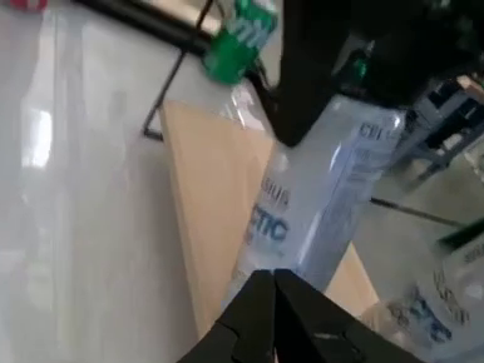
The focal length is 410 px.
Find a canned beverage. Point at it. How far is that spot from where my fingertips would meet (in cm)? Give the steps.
Where the fingertips would meet: pixel (268, 291), depth ≈ 10.9 cm
Canned beverage: pixel (248, 26), depth ≈ 53.8 cm
Ahead = object depth - fingertip depth = 53.8 - 10.9 = 42.9 cm
Right of the fingertips ≈ 1.5 cm
Down from the fingertips ≈ -28.0 cm
Total distance = √(ahead² + right² + down²) = √(42.9² + 1.5² + (-28.0)²) = 51.3 cm
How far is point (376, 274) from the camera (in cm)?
211.6
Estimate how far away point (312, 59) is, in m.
0.17
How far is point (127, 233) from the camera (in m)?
0.33
